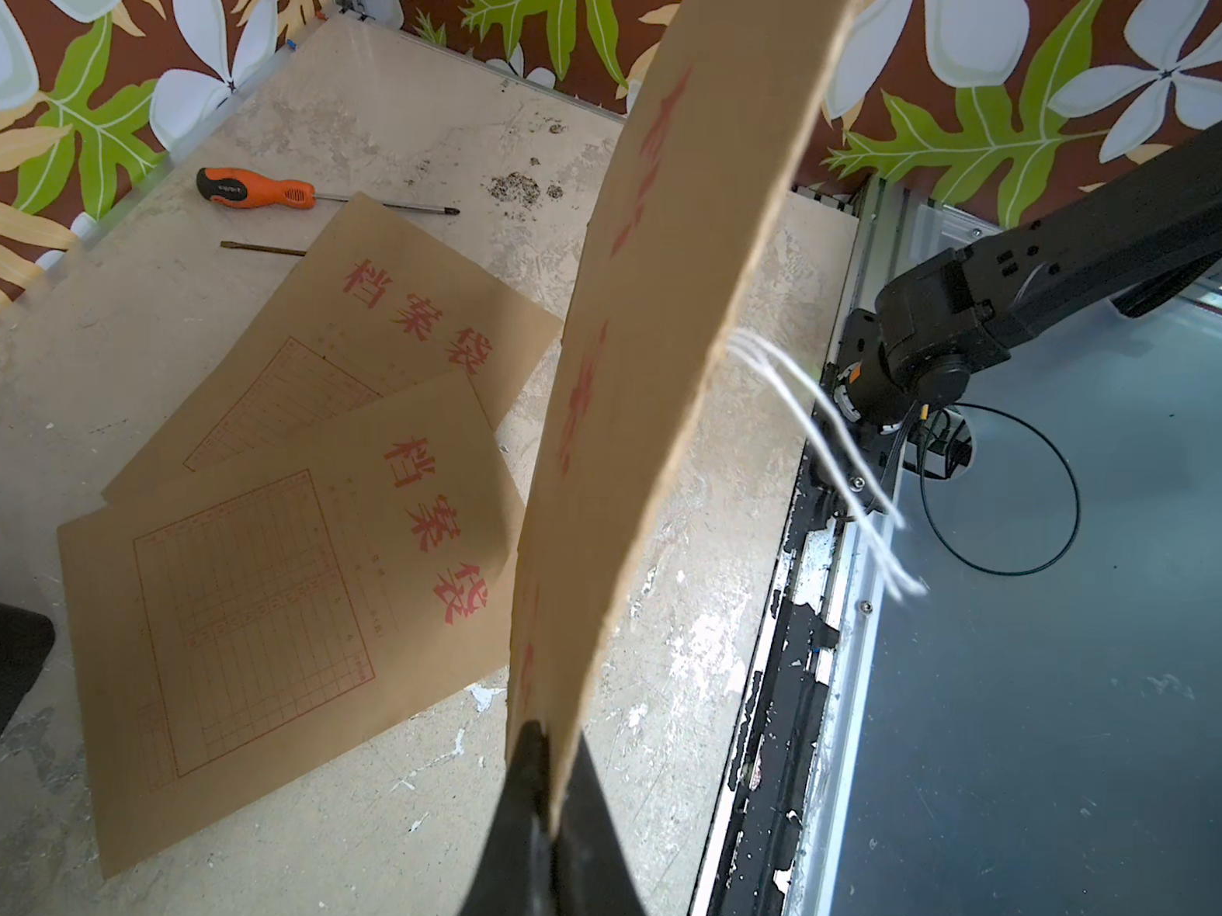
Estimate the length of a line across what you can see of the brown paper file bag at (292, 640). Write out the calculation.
Physical size: about 23.5 cm
Edge pixels: (219, 465), (340, 753)
Apparent size = sqrt((340 - 219)^2 + (753 - 465)^2) = 312 px
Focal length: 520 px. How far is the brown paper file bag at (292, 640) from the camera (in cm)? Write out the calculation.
Distance = focal length * physical size / apparent size = 520 * 23.5 / 312 = 39.2 cm
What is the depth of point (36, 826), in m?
0.34
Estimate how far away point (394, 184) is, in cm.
57.1
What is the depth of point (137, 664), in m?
0.37
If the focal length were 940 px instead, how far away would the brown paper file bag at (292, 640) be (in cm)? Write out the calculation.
Distance = focal length * physical size / apparent size = 940 * 23.5 / 312 = 70.8 cm
